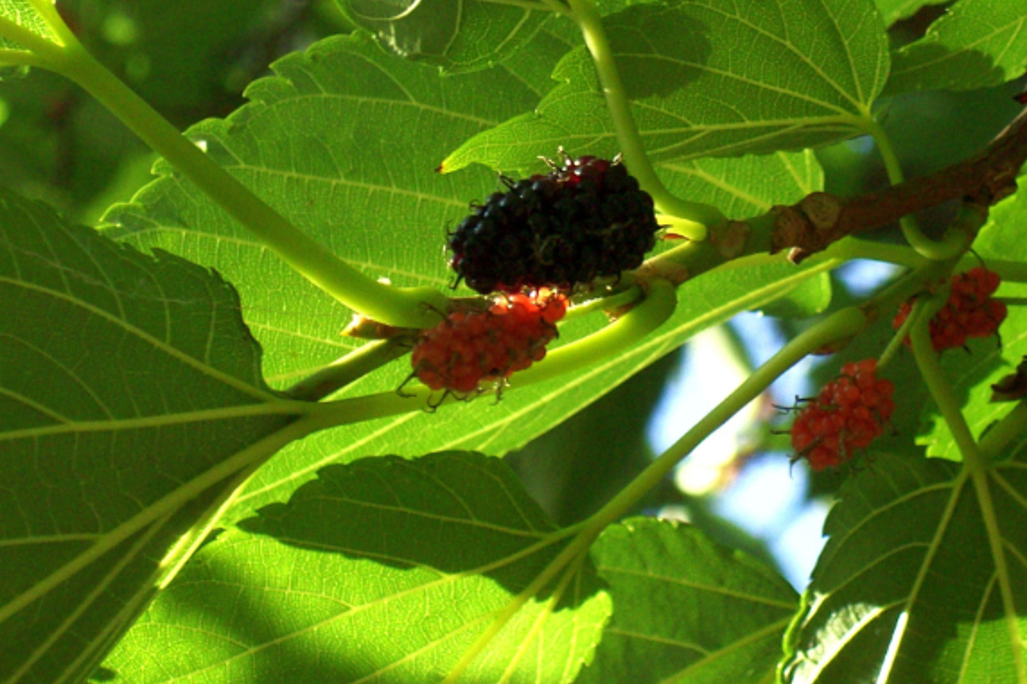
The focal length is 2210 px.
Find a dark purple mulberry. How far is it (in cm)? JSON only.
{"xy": [557, 230], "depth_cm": 21.4}
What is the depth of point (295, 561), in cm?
23.2
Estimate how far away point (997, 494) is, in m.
0.249
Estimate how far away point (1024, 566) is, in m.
0.248
